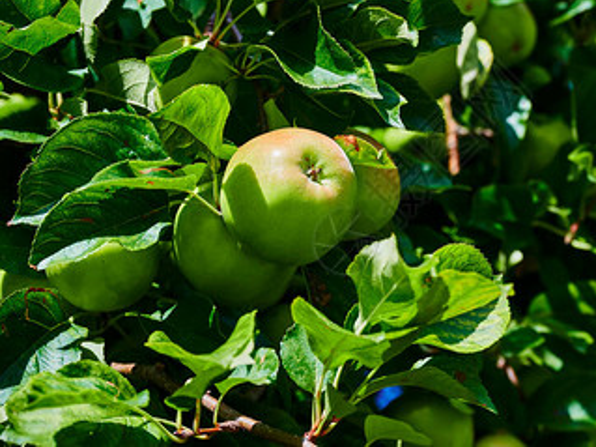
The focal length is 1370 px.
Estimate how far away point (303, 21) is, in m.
0.811
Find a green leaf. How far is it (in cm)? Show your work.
Pixel: (83, 158)
Edge pixels: (14, 217), (148, 120)
Size in the image = sqrt((148 - 14)**2 + (217 - 120)**2) = 165 px
Physical size ~ 9.1 cm
Depth = focal length * physical size / size in the image = 1370 * 9.1 / 165 = 75.6 cm
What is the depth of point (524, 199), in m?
1.007
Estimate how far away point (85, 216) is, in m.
0.742
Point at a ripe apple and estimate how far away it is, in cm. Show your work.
Pixel: (290, 195)
Edge pixels: (238, 238), (340, 148)
Size in the image = sqrt((340 - 238)**2 + (238 - 148)**2) = 136 px
Physical size ~ 7.3 cm
Depth = focal length * physical size / size in the image = 1370 * 7.3 / 136 = 73.5 cm
